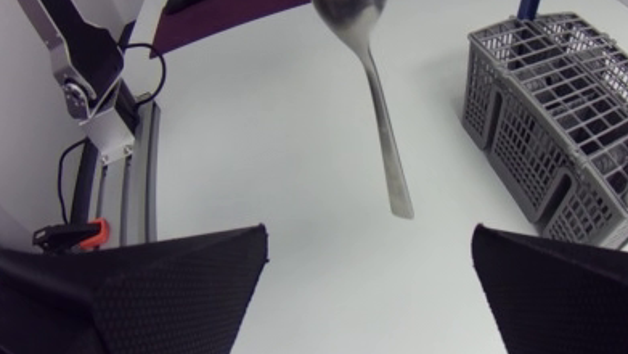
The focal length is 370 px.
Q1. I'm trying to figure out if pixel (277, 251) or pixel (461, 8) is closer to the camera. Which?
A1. Pixel (277, 251).

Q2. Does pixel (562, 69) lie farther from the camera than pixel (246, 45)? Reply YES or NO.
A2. NO.

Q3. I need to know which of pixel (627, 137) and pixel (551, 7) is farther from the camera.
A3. Pixel (551, 7).

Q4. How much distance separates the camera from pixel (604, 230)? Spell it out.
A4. One hundred ninety millimetres.

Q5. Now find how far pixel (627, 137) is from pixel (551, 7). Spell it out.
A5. Four hundred forty-nine millimetres.

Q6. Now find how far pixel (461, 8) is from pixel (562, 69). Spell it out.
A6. Three hundred forty-four millimetres.

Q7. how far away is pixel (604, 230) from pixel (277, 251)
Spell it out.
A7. Two hundred seventy-nine millimetres.

